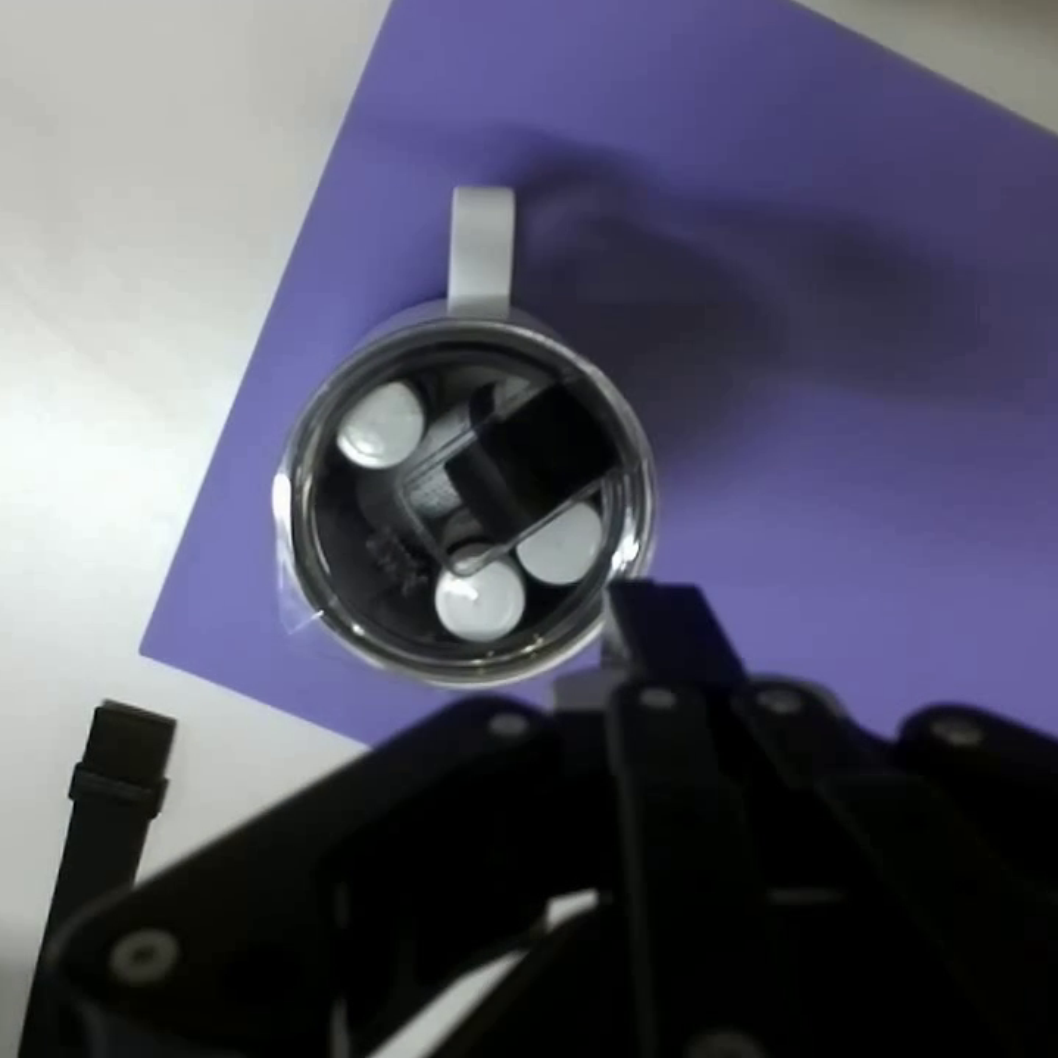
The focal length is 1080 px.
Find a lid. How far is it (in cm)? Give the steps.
Position in the image: (383, 423)
Endpoints: (350, 461), (417, 394)
Apparent span = sqrt((417 - 350)**2 + (461 - 394)**2) = 95 px
Actual span ~ 2.1 cm
Distance from the camera = focal length * actual span / apparent span = 1080 * 2.1 / 95 = 23.9 cm
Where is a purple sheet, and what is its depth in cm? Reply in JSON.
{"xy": [1005, 393], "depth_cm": 33.6}
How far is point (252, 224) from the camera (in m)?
0.319
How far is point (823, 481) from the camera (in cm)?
34.3
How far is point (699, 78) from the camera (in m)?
0.311
